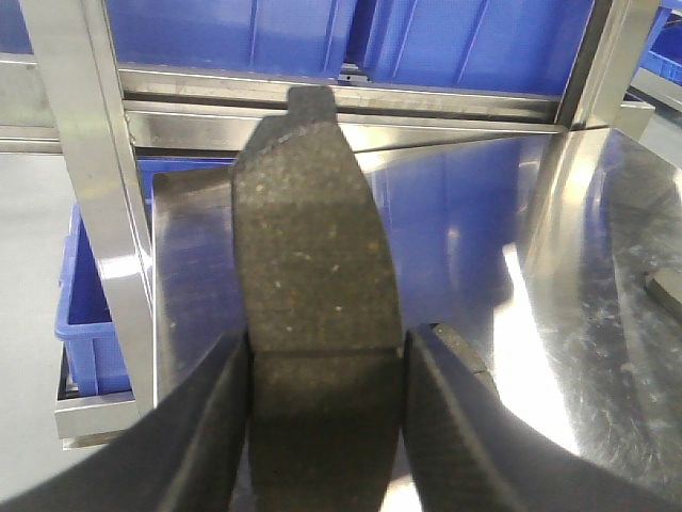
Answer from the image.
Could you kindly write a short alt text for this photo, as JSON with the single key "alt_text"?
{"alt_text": "Close-up view of a dark object held by a gripper in front of a reflective metal work surface"}
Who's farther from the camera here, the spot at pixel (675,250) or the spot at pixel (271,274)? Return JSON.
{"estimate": "spot at pixel (675,250)"}
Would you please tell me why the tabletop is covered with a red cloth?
There is actually no red cloth on the tabletop; it is a bare, shiny metal surface.
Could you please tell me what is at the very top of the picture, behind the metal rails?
It looks like a row of blue plastic bins or containers.
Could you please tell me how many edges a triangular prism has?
Nine edges
